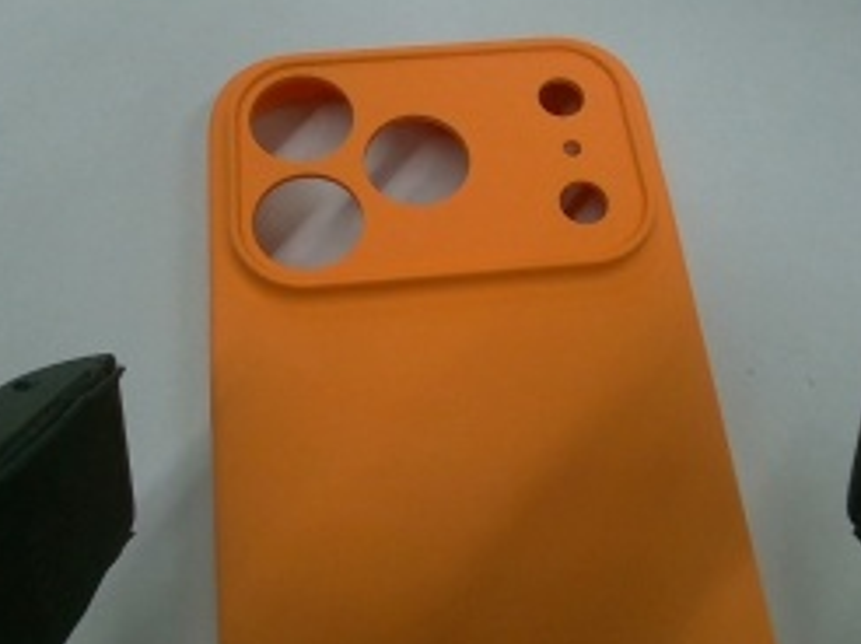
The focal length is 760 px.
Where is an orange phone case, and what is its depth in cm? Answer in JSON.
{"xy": [495, 600], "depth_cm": 10.3}
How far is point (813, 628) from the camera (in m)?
0.11
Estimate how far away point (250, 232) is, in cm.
11.8
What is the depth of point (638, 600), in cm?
10.3
